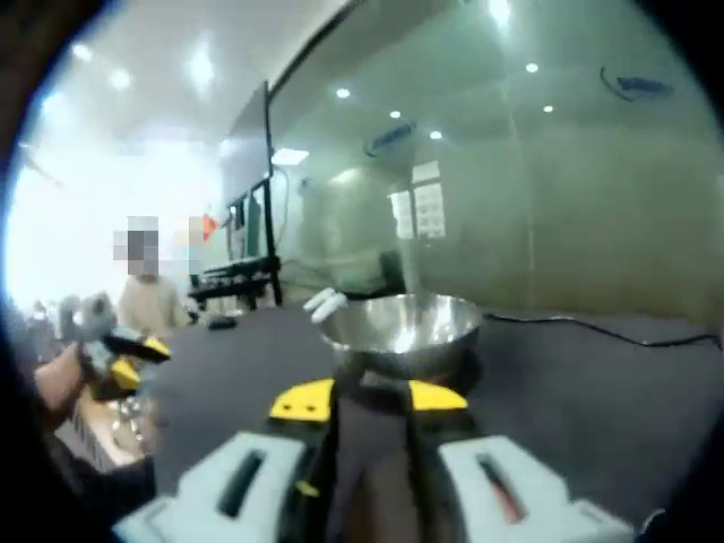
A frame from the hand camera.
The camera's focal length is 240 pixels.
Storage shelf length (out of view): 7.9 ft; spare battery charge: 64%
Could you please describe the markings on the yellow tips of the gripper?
The yellow tip on the left has small dark dots on it.
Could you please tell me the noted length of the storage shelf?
7.9 ft
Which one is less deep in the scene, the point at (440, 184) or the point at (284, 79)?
The point at (440, 184).
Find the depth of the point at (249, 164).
723 mm.
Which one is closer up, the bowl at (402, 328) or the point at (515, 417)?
The point at (515, 417).
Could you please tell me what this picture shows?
A gripper with yellow tips faces a shiny metal bowl on a dark-covered table beside a large greenish glass wall, with a person in the background on the left.
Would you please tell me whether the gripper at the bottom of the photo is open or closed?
The gripper is open, with a gap between its two jaws.
